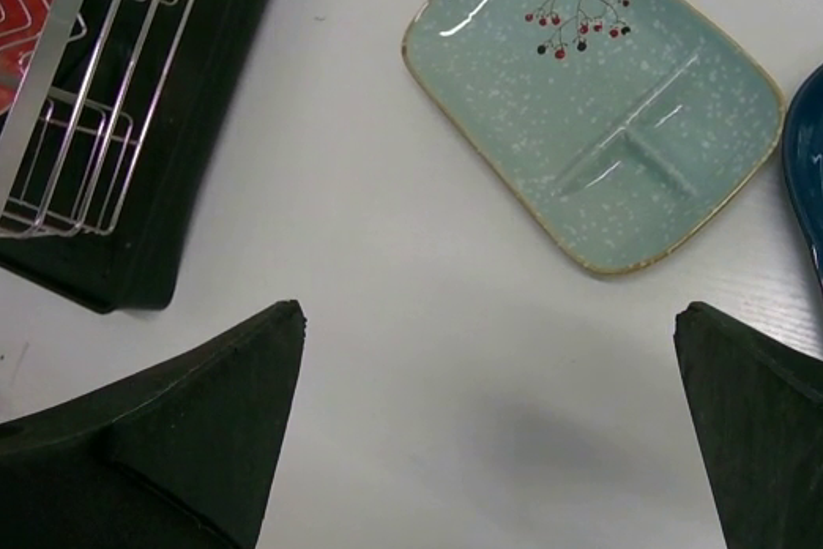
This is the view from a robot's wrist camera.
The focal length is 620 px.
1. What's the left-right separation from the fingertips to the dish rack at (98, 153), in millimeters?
Left: 263 mm.
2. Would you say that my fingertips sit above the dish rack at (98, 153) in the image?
No.
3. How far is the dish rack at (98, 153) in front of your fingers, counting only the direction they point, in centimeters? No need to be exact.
23 cm.
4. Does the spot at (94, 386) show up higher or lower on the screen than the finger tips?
Lower.
